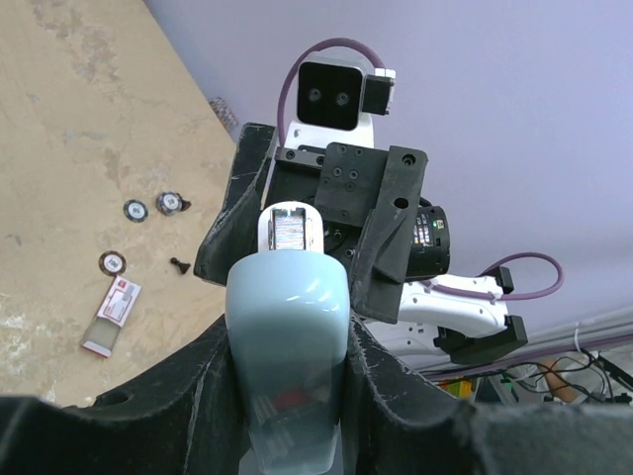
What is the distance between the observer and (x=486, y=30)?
25.49 inches

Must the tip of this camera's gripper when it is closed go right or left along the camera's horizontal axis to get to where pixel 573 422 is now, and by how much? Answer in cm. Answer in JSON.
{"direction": "right", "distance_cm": 2.7}

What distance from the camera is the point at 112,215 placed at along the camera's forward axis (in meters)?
0.661

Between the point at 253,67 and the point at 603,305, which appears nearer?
the point at 603,305

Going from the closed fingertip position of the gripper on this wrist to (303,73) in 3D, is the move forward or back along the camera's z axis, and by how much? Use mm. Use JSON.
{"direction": "forward", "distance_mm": 121}

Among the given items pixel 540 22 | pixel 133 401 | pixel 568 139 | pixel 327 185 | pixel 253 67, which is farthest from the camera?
pixel 253 67

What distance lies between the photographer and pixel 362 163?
0.842 ft

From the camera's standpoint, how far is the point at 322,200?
10.02 inches

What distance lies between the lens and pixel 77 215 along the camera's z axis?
2.042 ft

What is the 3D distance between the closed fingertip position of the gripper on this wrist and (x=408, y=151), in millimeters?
138

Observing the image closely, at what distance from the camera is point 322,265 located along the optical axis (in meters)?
0.093

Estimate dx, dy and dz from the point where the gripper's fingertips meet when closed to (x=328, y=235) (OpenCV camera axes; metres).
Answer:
(0.015, -0.027, 0.110)

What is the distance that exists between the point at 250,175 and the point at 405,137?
1.953 ft

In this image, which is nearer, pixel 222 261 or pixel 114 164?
pixel 222 261

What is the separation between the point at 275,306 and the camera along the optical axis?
0.085 meters

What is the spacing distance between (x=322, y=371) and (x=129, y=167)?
0.710 meters

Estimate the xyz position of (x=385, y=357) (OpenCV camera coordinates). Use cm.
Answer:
(1.5, 2.7, 9.5)

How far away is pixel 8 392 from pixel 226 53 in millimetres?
702

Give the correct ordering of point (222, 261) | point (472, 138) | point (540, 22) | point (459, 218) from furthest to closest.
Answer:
1. point (459, 218)
2. point (472, 138)
3. point (540, 22)
4. point (222, 261)

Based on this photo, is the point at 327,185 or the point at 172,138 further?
the point at 172,138

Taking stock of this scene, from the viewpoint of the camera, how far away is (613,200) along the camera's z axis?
668mm

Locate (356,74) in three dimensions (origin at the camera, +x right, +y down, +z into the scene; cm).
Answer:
(2.5, -10.0, 26.2)

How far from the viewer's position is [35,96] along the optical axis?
643 mm

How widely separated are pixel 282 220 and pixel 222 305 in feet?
2.195

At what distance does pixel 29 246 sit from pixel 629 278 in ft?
3.019

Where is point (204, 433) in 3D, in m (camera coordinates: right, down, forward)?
(-0.020, 0.034, 0.074)

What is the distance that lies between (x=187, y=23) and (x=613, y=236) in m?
0.904
